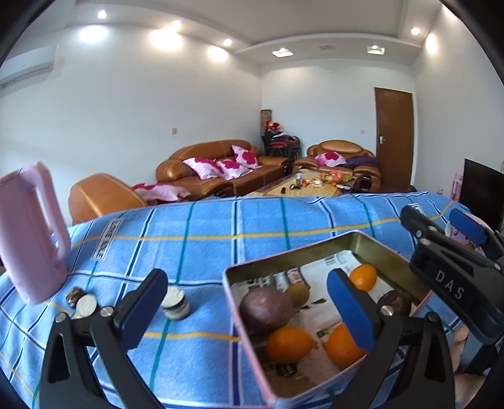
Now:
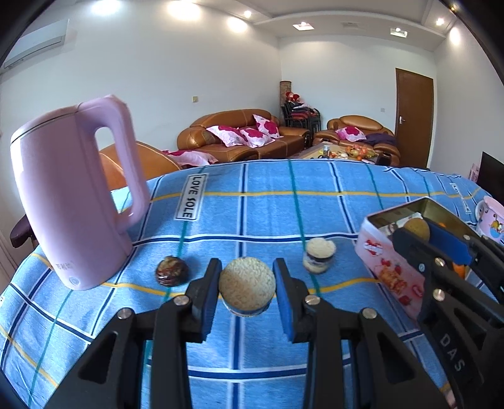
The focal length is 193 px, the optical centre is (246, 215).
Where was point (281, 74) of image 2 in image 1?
[262, 103]
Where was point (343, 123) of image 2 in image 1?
[323, 149]
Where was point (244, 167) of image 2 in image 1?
[152, 213]
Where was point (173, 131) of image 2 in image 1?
[152, 163]
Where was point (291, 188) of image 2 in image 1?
[184, 233]
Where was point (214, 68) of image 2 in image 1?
[193, 99]
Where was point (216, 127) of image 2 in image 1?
[192, 160]
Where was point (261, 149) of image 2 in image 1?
[237, 180]
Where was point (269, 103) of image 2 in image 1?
[249, 133]
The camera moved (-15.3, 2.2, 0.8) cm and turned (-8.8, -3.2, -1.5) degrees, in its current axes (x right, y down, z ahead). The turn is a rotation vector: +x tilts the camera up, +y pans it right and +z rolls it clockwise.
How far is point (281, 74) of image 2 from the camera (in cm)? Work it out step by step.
In image 1: (262, 103)
Lens distortion: too large to triangulate
Depth ≈ 355.7 cm
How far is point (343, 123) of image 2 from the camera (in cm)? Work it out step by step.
In image 1: (323, 149)
Lens distortion: too large to triangulate
Depth ≈ 304.4 cm
